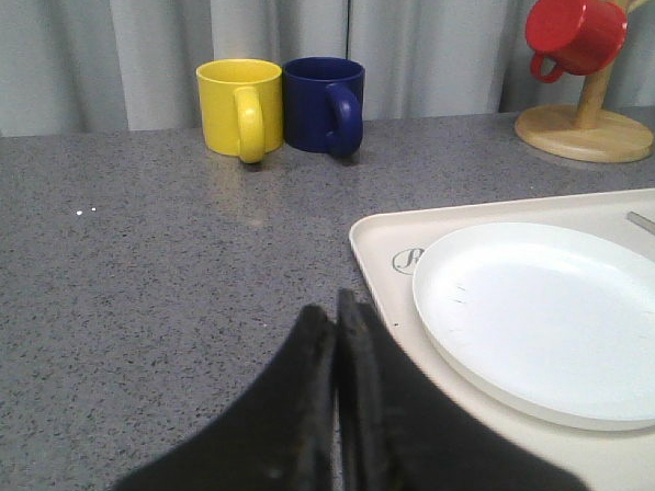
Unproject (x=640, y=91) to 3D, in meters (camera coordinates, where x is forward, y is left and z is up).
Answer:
(0.711, -0.418, 0.206)

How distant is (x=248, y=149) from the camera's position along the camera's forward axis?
0.52 m

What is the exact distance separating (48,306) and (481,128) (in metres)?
0.50

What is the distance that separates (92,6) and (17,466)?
47.8cm

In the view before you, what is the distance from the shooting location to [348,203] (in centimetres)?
49.1

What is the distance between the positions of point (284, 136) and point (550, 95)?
36.0cm

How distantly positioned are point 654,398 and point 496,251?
5.79 inches

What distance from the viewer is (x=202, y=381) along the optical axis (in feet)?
1.04

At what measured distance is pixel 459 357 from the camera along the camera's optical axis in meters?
0.31

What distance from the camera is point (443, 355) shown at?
0.33 meters

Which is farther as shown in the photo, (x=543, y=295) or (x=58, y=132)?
(x=58, y=132)

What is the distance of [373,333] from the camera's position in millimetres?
102

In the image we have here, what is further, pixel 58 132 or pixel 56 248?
pixel 58 132

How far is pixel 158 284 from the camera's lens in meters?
0.39

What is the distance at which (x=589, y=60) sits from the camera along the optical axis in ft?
1.69

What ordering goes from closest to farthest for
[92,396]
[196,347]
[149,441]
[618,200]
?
[149,441] → [92,396] → [196,347] → [618,200]

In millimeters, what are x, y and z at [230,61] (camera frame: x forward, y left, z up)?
(590, 107, 204)
